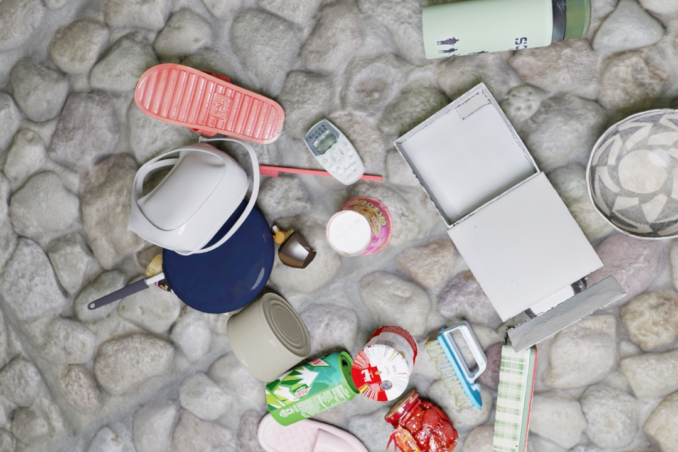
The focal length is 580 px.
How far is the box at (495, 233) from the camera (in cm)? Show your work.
Edge pixels: (432, 115), (572, 325)
Actual span ≈ 37.2 cm
Apparent span = √((572 - 432)² + (325 - 115)²) = 252 px
Depth = focal length · actual span / apparent span = 580 · 37.2 / 252 = 85.6 cm
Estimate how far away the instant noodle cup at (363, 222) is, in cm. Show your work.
Edge pixels: (326, 226), (392, 226)
Actual span ≈ 10.3 cm
Apparent span = 392 - 326 = 66 px
Depth = focal length · actual span / apparent span = 580 · 10.3 / 66 = 90.5 cm
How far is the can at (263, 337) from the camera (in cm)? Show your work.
Edge pixels: (245, 306), (288, 370)
Actual span ≈ 12.5 cm
Apparent span = √((288 - 245)² + (370 - 306)²) = 77 px
Depth = focal length · actual span / apparent span = 580 · 12.5 / 77 = 94.2 cm
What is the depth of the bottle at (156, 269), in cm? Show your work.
Edge pixels: (150, 260), (229, 317)
Actual span ≈ 17.0 cm
Apparent span = √((229 - 150)² + (317 - 260)²) = 97 px
Depth = focal length · actual span / apparent span = 580 · 17.0 / 97 = 101.6 cm
